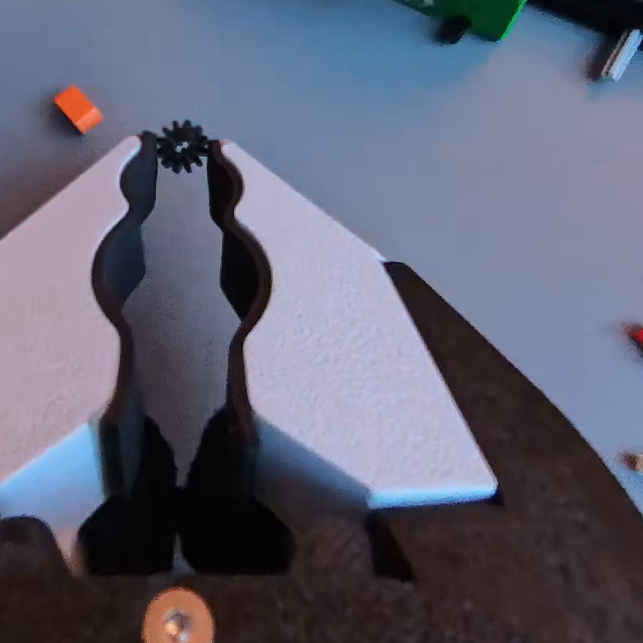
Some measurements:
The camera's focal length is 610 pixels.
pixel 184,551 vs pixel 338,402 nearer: Pixel 338,402
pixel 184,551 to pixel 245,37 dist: 145 millimeters
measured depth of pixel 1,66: 172 millimeters
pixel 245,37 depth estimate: 177 millimeters
